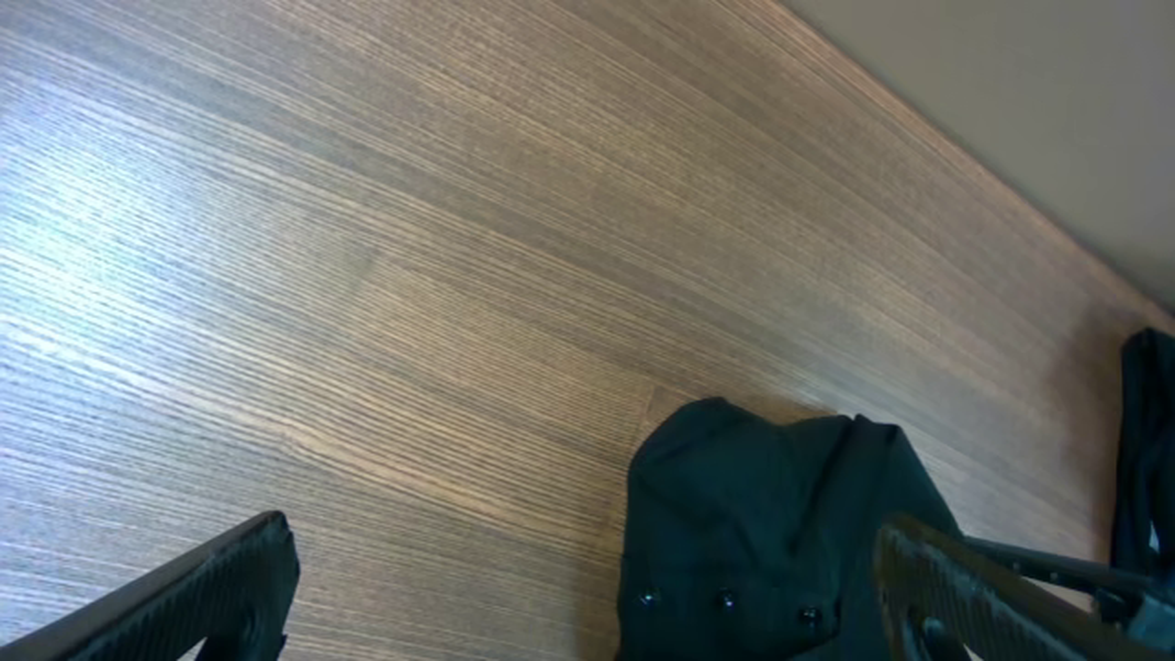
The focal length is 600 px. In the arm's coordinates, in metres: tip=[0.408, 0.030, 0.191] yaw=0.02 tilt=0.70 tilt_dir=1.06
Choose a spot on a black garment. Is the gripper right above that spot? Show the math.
Black garment: at (764, 498)
Where the gripper would land: (415, 455)
Gap right in the image ≈ 0.161 m
Gap up in the image ≈ -0.020 m
Image right, in the arm's axes = (cos(yaw), sin(yaw)) = (cos(0.02), sin(0.02)) = (1.000, 0.020)
Image up, in the arm's axes = (-sin(yaw), cos(yaw)) = (-0.020, 1.000)
Move = gap right × image right + gap up × image up = 0.161 × (1.000, 0.020) + (-0.020) × (-0.020, 1.000) = (0.161, -0.017) m
Target = tip + move = (0.408, 0.030) + (0.161, -0.017) = (0.569, 0.013) m
Length of the move = √(0.161² + (-0.017)²) = 0.162 m
Lined up (within 0.02 m)? 0.162 ≥ 0.02, so no
